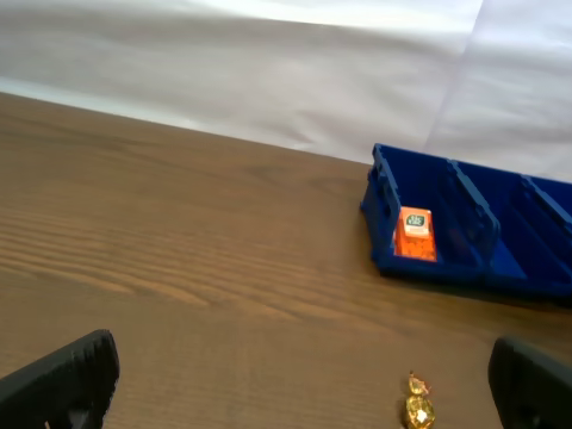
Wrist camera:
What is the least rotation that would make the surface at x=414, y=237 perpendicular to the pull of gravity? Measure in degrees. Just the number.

34

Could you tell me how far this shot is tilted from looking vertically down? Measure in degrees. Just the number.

57

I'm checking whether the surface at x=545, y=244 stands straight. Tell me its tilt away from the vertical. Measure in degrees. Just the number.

5

